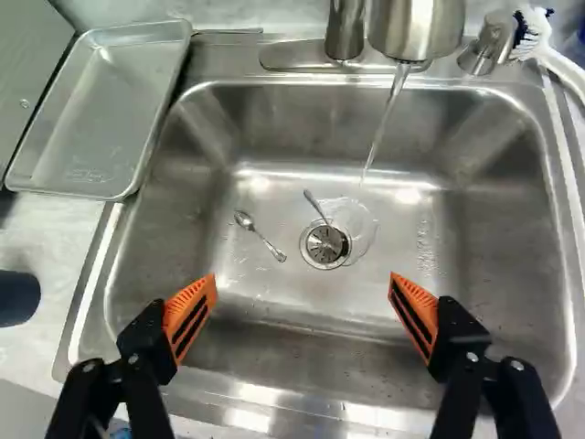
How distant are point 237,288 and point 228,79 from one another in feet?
1.267

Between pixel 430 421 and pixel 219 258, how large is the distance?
425 mm

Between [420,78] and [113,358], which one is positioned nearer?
[113,358]

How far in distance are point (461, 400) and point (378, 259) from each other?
385 millimetres

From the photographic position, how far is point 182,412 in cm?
23.4

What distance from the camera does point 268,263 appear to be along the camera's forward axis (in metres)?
0.478

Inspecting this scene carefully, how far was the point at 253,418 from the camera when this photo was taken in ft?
0.747

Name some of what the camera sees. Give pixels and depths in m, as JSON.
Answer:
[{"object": "drain", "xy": [324, 245], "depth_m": 0.481}, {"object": "metal tray", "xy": [102, 110], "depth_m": 0.347}, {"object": "faucet", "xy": [416, 26], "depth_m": 0.109}]

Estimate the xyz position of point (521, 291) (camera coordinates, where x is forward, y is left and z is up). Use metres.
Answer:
(0.271, -0.281, -0.080)

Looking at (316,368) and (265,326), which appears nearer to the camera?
(316,368)

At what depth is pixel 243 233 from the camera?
496mm

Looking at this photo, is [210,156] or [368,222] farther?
[368,222]

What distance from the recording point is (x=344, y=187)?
49.5 cm

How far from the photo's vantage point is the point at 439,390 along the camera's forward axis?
0.253 metres

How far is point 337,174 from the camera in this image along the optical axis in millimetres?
489

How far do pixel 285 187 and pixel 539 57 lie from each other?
17.75 inches

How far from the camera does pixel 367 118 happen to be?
366 millimetres

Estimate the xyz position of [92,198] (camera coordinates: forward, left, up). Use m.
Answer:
(0.281, 0.273, 0.040)
